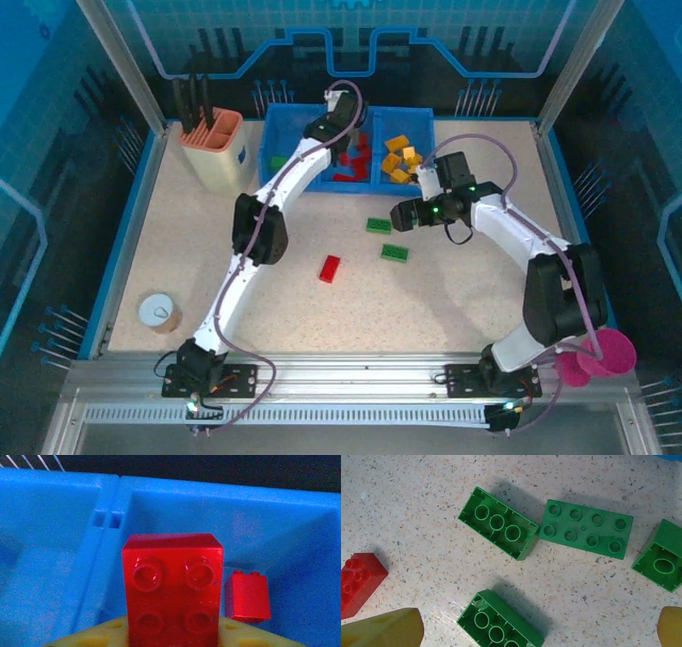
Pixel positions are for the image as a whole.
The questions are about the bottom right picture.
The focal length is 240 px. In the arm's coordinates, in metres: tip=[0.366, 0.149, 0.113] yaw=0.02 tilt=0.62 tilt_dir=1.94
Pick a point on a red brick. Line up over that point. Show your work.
Red brick: pixel (358, 581)
Going straight down, the gripper lands at: (569, 588)
Offset right in the picture ≈ -0.196 m
Offset up in the picture ≈ 0.005 m
Picture right, in the arm's axes = (cos(yaw), sin(yaw)) = (cos(0.02), sin(0.02)) = (1.000, 0.020)
Picture up, in the arm's axes = (-sin(yaw), cos(yaw)) = (-0.020, 1.000)
Move = offset right × picture right + offset up × picture up = -0.196 × (1.000, 0.020) + 0.005 × (-0.020, 1.000) = (-0.196, 0.001) m
New position = tip + move = (0.366, 0.149) + (-0.196, 0.001) = (0.170, 0.150) m
Distance to move = √((-0.196)² + 0.001²) = 0.196 m
Lined up before the move (within 0.02 m)? 0.196 ≥ 0.02, so no
